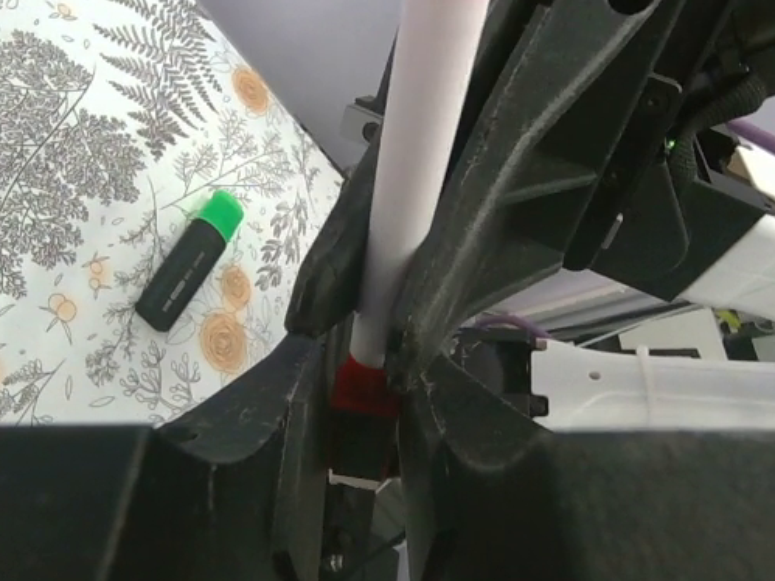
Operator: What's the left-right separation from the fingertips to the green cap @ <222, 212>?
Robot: 3.6 inches left.
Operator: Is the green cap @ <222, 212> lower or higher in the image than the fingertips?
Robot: Higher.
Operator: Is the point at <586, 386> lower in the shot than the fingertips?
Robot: Yes.
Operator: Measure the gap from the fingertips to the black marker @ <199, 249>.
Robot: 9.3 inches.
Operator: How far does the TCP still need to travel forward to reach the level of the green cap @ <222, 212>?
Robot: 7.2 inches.
